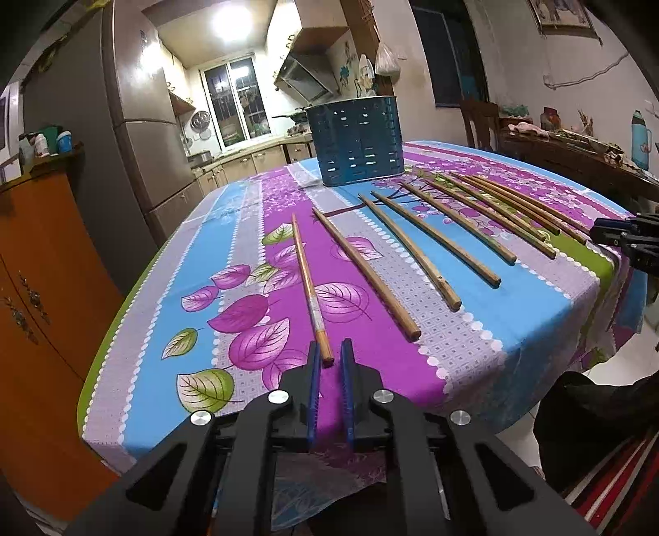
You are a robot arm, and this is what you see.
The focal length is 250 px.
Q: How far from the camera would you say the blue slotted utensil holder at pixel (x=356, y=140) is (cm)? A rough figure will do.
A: It's roughly 36 centimeters from the lens.
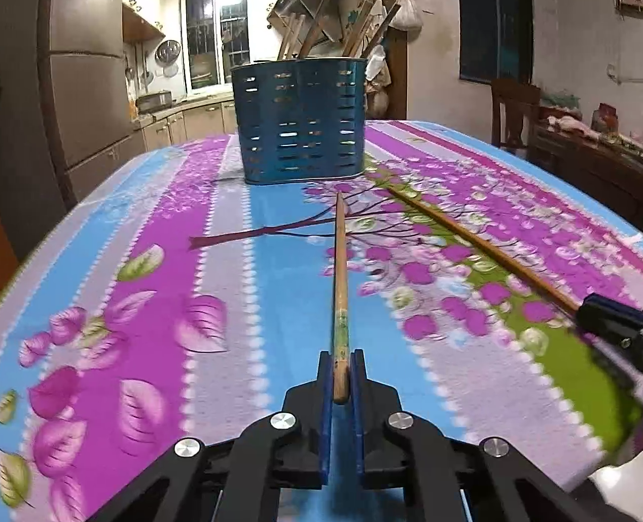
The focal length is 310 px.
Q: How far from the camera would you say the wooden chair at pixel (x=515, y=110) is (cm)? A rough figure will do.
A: It's roughly 157 centimeters from the lens.
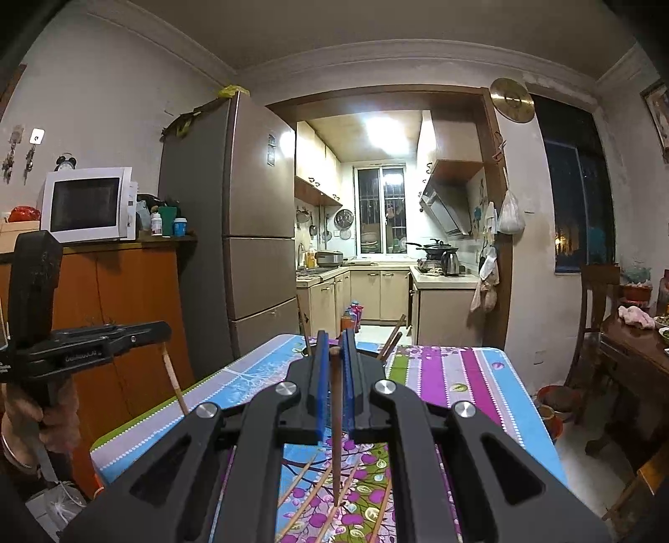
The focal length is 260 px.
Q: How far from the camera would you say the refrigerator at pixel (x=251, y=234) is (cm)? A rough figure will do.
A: It's roughly 110 centimeters from the lens.
